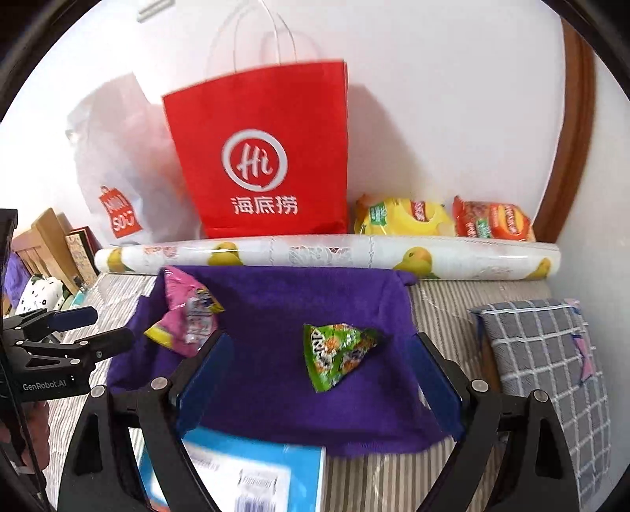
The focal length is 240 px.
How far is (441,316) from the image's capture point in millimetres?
282

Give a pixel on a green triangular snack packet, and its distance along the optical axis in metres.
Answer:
(339, 354), 0.212 metres

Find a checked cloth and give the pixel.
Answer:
(543,354)

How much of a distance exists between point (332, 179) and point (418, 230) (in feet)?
0.512

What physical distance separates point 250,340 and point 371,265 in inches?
6.75

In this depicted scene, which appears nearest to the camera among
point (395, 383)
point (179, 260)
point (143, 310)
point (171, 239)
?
point (395, 383)

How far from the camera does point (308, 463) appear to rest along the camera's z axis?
12.9cm

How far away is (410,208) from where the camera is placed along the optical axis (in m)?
0.358

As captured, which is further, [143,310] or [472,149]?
[472,149]

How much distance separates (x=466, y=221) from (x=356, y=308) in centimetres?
25.5

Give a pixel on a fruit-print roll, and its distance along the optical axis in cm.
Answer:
[326,252], 29.4 cm

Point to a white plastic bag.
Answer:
(117, 188)

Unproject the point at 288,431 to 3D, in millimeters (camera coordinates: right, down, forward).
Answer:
(-31, 155, 191)

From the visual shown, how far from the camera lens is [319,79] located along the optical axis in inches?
7.64

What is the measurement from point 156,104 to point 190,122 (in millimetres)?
141

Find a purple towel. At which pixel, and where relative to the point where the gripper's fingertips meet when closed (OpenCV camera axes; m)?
(299,402), offset (-0.021, 0.096, 0.084)

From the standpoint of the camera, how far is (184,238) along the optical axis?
1.182 feet

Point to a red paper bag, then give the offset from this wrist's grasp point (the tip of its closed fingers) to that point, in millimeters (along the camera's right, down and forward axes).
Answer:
[267, 157], offset (-64, -168, 133)

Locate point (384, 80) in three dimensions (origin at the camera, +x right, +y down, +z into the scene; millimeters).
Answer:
(96, -283, 276)

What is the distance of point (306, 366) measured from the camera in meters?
0.242

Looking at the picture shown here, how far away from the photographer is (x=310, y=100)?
21.1 centimetres

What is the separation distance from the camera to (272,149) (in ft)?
0.833

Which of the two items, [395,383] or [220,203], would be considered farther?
[220,203]
